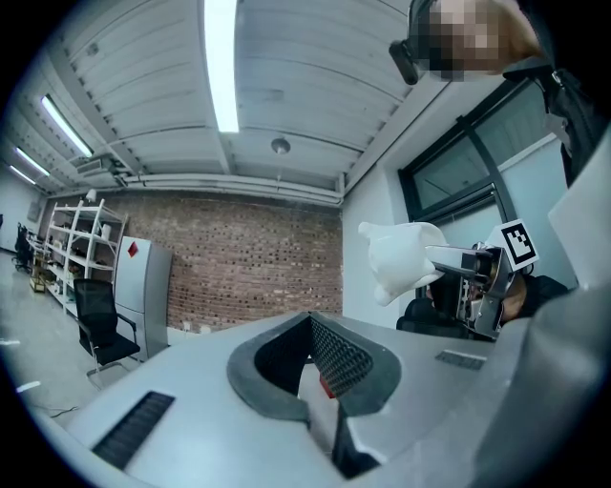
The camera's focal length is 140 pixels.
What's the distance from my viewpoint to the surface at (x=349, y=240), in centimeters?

Roughly 210.4 cm.

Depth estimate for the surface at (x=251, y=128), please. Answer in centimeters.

Roughly 131.4 cm.

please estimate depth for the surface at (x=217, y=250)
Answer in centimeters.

Roughly 181.2 cm.

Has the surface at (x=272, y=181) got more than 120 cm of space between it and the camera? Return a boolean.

True

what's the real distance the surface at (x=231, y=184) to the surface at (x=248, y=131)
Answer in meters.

Roughly 0.751 m.

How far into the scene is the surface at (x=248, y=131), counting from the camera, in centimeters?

Roughly 134.8 cm.

